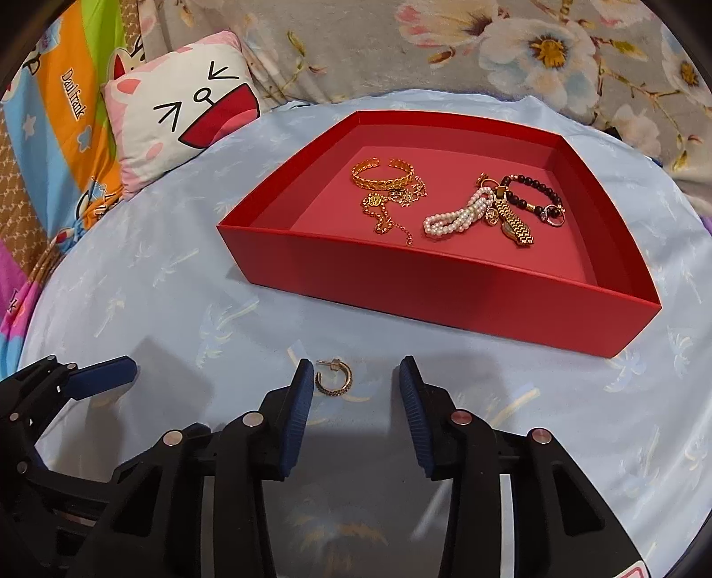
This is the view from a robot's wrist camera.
When the spot at pixel (224, 278) and the spot at pixel (200, 387) are compared by distance to the camera, the closer is the spot at pixel (200, 387).
Relative to the camera, the spot at pixel (138, 238) sits at a depth of 26.1 cm.
In this image, the depth of the spot at pixel (312, 133) is roughly 35.5 cm.
